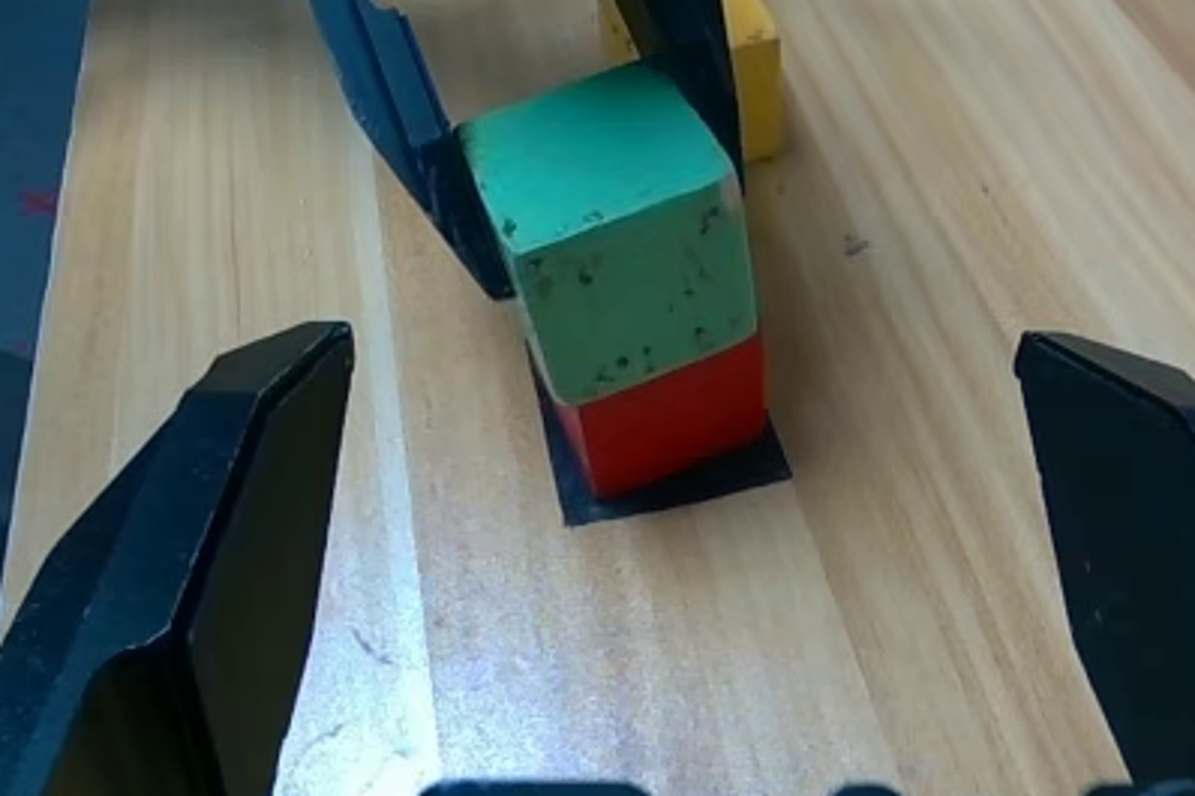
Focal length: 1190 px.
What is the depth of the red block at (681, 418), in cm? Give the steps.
True size ≈ 4.1 cm
Opposite edges: (580, 456), (766, 387)
Size in pixels = √((766 − 580)² + (456 − 387)²) = 198 px
Depth = focal length × true size ÷ size in pixels = 1190 × 4.1 ÷ 198 = 24.6 cm
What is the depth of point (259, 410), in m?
0.101
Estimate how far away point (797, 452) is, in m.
0.256
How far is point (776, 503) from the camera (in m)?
0.248
